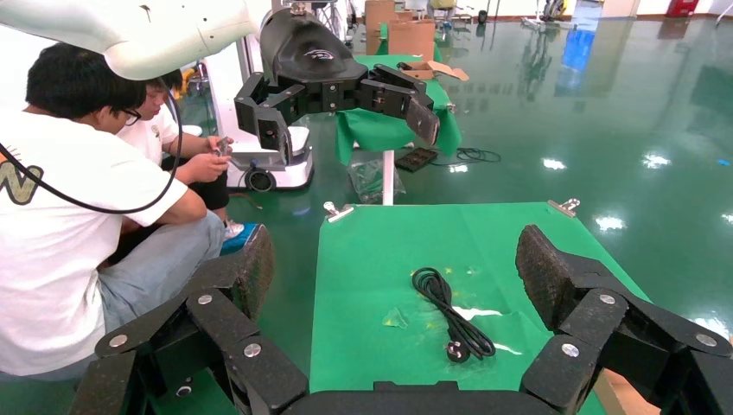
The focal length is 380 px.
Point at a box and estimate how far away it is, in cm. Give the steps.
Position in the image: (411, 34)
Opposite edges: (388, 40), (434, 40)
Size in the image = 434 - 388 = 46 px
Real size ~ 29.6 cm
Depth = focal length * real size / size in the image = 380 * 29.6 / 46 = 244.5 cm
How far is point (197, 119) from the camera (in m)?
2.80
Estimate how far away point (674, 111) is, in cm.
321.3
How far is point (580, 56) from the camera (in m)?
4.24
